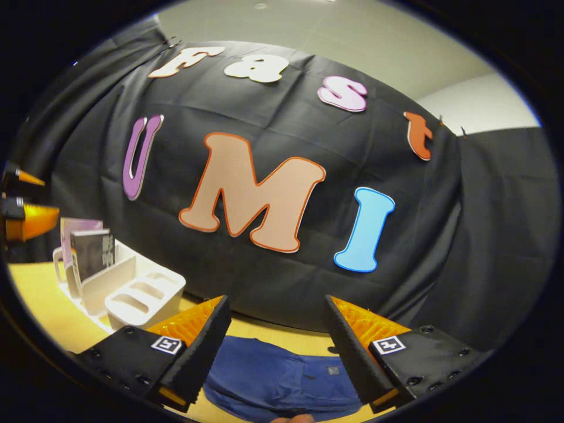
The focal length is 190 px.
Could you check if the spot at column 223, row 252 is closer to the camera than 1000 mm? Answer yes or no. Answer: yes
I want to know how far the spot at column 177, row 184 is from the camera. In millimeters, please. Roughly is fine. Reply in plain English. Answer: From the lens, the spot at column 177, row 184 is about 489 mm away.
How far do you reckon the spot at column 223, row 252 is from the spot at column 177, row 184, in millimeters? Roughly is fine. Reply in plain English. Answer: Measured in 3D, the distance from the spot at column 223, row 252 to the spot at column 177, row 184 is 269 mm.
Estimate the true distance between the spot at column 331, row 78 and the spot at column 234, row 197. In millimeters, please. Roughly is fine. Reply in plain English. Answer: Straight-line distance, the spot at column 331, row 78 to the spot at column 234, row 197: 681 mm.
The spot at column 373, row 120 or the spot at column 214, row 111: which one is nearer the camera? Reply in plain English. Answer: Of the spot at column 373, row 120 and the spot at column 214, row 111, the shallower in depth is the spot at column 214, row 111.
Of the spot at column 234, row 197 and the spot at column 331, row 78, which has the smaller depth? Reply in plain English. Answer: Between the spot at column 234, row 197 and the spot at column 331, row 78, the one that comes first in depth is the spot at column 234, row 197.
